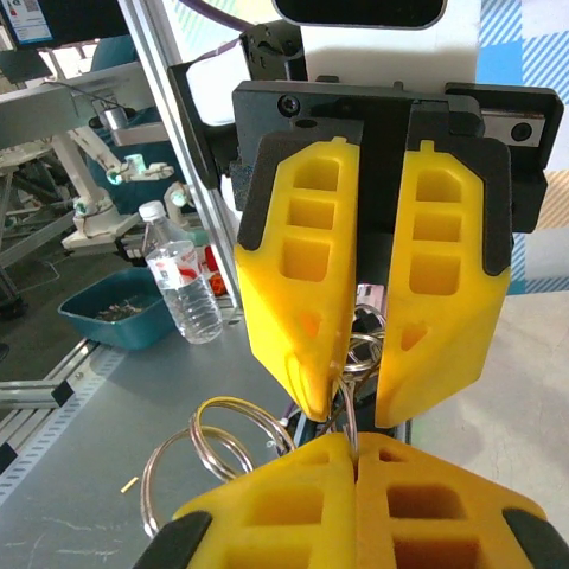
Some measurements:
### Can the hand, opened 1 inch, get around the white label seen at x=176, y=272? Yes or no?
No.

### Please report the distance between the lens and the white label seen at x=176, y=272. (in inches) A rough figure will do.
26

